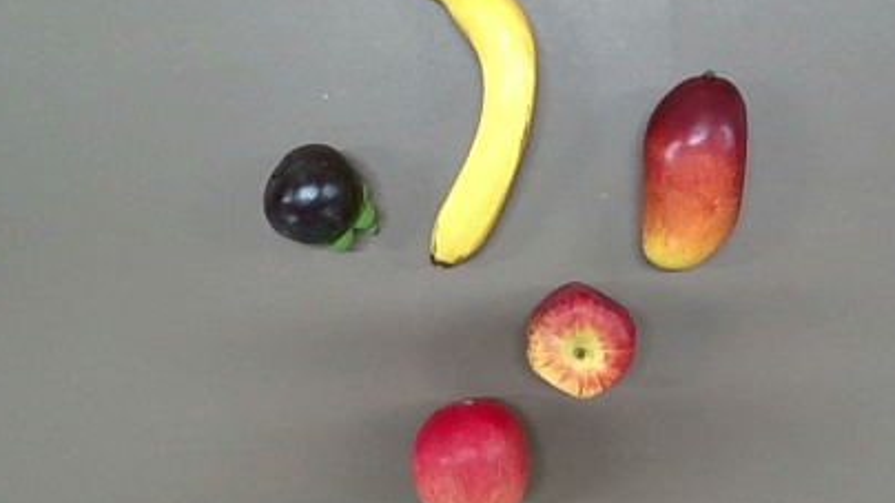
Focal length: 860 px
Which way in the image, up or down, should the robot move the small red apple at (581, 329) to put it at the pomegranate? Down
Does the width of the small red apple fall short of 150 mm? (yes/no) Yes
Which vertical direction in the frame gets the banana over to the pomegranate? Down
